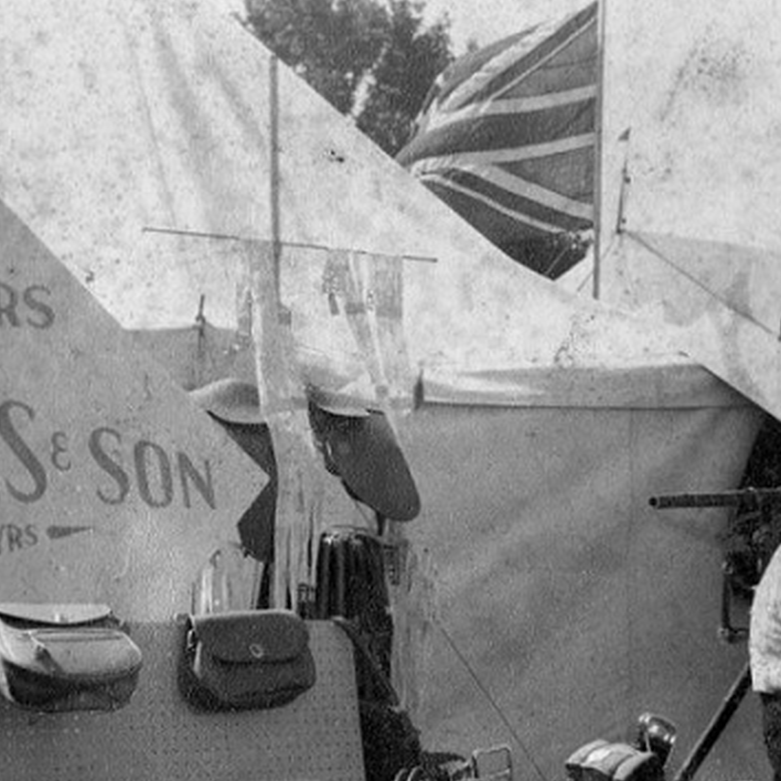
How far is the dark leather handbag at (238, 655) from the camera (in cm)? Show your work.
Endpoints: (178, 661), (315, 661)
Physical size ≈ 34.0 cm
Apparent size = 315 − 178 = 137 px
Focal length ≈ 1990 px
Depth = focal length × physical size ÷ apparent size = 1990 × 34.0 ÷ 137 = 493.9 cm
